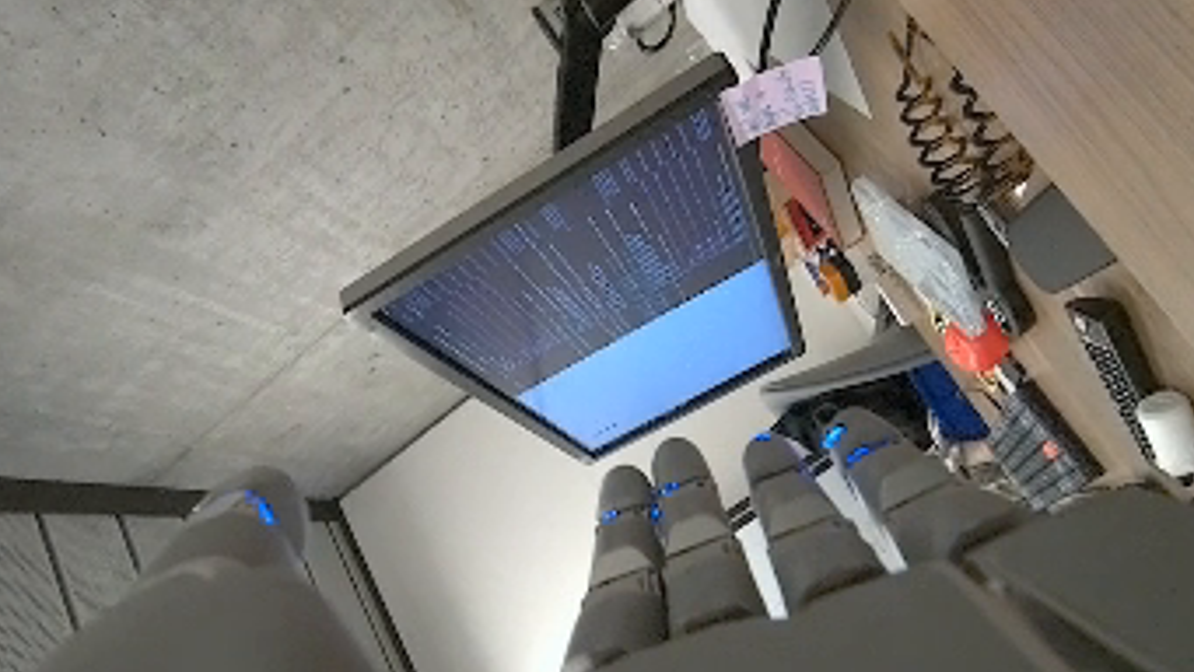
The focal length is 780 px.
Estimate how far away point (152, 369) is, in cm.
161.9
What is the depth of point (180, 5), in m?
1.041
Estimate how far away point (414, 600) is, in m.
2.537
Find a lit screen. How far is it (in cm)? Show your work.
Location: (597, 299)
Endpoints: (466, 370), (752, 220)
Span in pixels = √((752 - 466)² + (370 - 220)²) = 323 px
Actual span ≈ 33.2 cm
Depth = focal length · actual span / span in pixels = 780 · 33.2 / 323 = 80.2 cm
